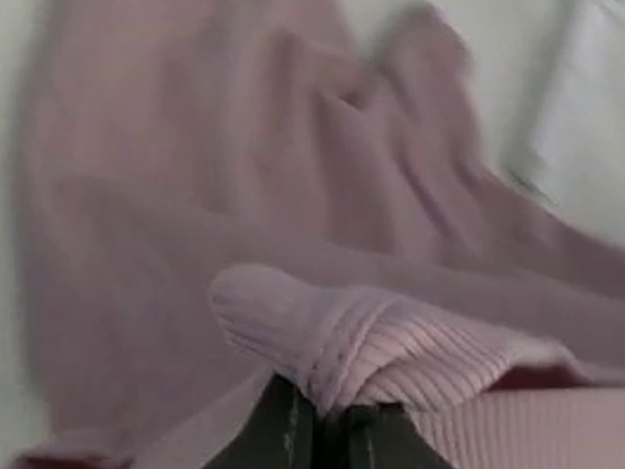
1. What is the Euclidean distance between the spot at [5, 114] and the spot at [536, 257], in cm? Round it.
Around 28 centimeters.
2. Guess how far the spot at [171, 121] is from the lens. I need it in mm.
Around 409 millimeters.
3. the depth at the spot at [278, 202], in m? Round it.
Around 0.43 meters.
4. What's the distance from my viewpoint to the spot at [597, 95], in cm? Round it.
Around 61 centimeters.
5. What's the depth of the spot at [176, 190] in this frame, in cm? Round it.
Around 40 centimeters.
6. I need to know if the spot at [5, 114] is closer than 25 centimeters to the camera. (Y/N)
N.
